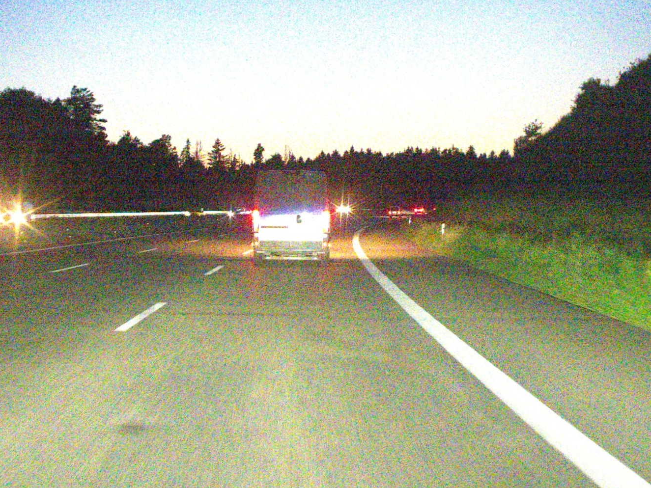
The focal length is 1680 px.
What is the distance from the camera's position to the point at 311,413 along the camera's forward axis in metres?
12.8

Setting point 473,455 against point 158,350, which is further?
point 158,350

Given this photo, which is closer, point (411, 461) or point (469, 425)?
point (411, 461)

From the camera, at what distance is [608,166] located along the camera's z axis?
72.8 metres

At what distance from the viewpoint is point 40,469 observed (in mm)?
9951

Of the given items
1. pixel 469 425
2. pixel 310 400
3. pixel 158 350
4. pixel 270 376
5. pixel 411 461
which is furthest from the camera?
pixel 158 350

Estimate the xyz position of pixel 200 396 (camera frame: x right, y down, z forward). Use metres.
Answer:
(-1.04, 1.26, 14.01)

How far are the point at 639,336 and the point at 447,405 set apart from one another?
327 inches

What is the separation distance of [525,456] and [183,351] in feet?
26.7

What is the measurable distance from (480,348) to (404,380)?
3815 millimetres

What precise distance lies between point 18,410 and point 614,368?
6.75 m

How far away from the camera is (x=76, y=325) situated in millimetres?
21998

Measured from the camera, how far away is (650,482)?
9786mm

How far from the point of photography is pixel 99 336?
20.0 meters

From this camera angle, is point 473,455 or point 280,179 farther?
point 280,179

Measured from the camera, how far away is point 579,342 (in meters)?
20.5

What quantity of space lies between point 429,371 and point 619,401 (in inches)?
111

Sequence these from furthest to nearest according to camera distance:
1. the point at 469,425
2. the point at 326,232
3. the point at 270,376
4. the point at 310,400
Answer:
the point at 326,232 → the point at 270,376 → the point at 310,400 → the point at 469,425

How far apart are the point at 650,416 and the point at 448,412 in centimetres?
157

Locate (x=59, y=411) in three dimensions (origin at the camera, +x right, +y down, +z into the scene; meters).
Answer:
(-2.02, 1.26, 12.79)

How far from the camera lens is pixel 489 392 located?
48.0ft

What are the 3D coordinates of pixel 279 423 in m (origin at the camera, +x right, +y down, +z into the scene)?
(-0.34, 1.31, 12.40)

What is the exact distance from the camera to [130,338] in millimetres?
19971
